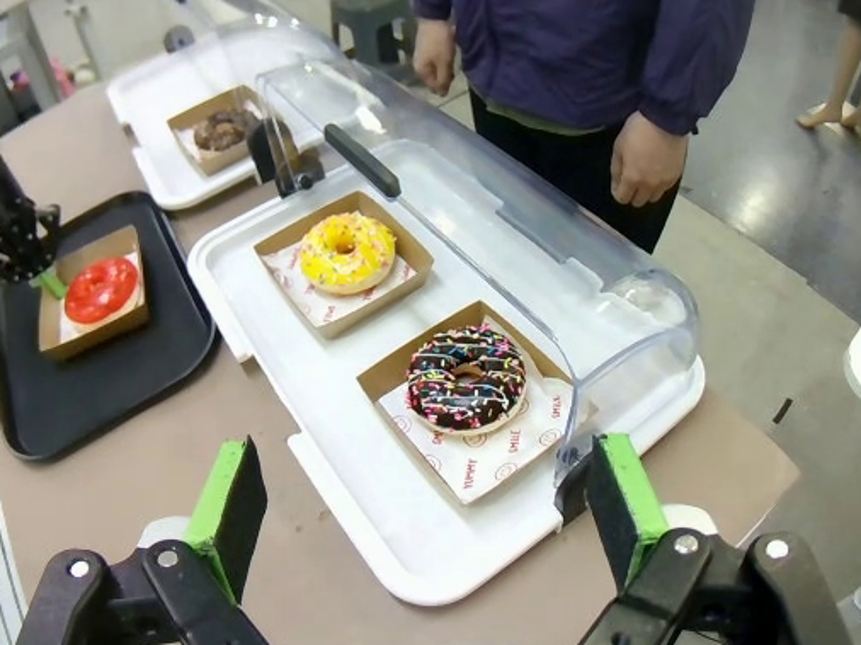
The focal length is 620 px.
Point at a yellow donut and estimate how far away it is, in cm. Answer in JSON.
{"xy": [349, 252], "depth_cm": 60.2}
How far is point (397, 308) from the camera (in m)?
0.565
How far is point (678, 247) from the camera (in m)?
1.702
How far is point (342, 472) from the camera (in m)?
0.452
